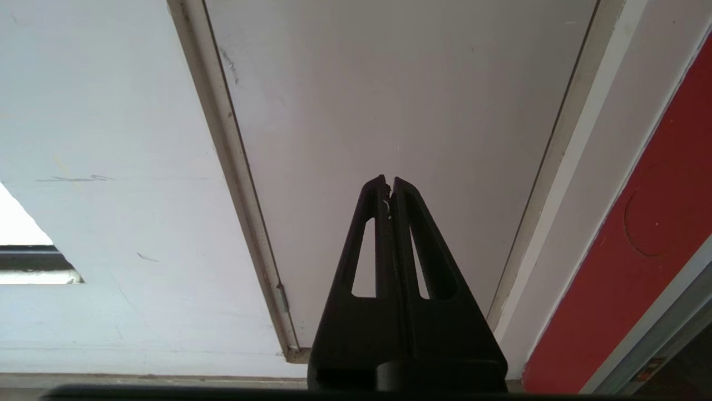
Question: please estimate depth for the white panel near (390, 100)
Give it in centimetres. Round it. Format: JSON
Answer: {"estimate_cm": 53}

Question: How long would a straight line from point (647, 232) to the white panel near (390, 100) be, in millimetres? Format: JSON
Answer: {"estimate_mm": 417}

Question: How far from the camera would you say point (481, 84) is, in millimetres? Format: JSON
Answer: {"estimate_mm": 511}

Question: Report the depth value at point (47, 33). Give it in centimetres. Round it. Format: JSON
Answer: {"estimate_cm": 46}

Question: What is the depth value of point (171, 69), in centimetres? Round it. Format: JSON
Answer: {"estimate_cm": 48}

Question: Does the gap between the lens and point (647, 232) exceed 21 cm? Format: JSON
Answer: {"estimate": true}

